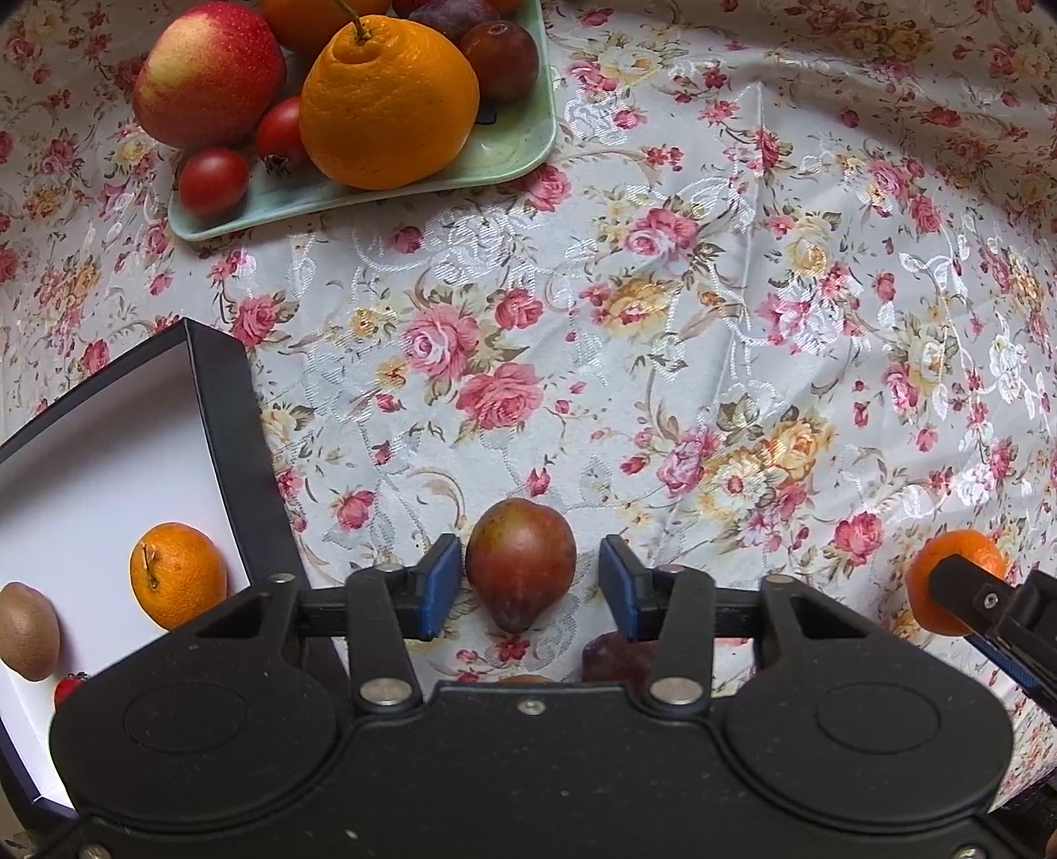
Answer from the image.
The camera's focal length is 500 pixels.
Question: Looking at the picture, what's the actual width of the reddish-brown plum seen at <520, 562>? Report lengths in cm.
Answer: Approximately 3.7 cm

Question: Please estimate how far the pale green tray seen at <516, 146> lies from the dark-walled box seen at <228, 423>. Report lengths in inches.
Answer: Approximately 6.1 in

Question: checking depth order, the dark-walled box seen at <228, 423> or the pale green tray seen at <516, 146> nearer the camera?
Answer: The dark-walled box

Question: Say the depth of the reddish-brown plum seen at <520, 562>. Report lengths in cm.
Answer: Approximately 14.2 cm

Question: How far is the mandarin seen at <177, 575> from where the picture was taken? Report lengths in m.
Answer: Approximately 0.136 m

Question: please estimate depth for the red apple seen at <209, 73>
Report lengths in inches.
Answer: Approximately 4.9 in

